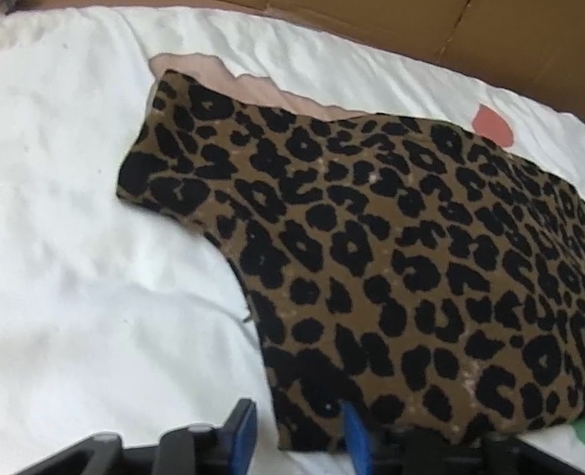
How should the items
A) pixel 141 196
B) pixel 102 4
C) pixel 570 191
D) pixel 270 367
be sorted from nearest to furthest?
1. pixel 270 367
2. pixel 141 196
3. pixel 570 191
4. pixel 102 4

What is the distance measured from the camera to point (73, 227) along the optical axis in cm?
21.4

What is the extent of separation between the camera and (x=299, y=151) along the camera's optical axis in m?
0.265

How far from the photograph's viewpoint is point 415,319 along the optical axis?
0.202 m

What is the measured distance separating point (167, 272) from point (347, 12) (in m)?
0.430

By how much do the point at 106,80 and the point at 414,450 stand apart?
30.9 cm

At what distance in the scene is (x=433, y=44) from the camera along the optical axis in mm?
496

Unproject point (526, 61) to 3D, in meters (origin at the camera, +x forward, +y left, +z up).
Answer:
(0.470, -0.285, 0.232)

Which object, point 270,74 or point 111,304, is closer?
point 111,304

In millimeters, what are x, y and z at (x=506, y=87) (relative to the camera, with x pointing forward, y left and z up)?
(510, -273, 206)

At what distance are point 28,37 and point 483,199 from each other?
14.94 inches

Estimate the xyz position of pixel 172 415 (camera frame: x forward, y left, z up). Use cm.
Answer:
(17.0, 5.1, -7.3)

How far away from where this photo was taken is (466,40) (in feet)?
1.563

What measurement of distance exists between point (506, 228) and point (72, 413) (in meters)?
0.254

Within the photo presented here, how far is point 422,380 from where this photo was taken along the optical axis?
0.186m

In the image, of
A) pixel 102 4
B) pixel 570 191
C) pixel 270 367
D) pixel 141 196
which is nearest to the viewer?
pixel 270 367

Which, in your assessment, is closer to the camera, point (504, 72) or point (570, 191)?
point (570, 191)

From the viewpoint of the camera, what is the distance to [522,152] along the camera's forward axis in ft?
1.339

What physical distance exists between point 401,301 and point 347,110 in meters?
0.189

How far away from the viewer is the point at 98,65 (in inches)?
11.94

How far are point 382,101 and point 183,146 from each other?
201 millimetres

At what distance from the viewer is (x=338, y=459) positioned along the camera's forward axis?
0.176 metres

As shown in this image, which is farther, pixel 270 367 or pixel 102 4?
pixel 102 4
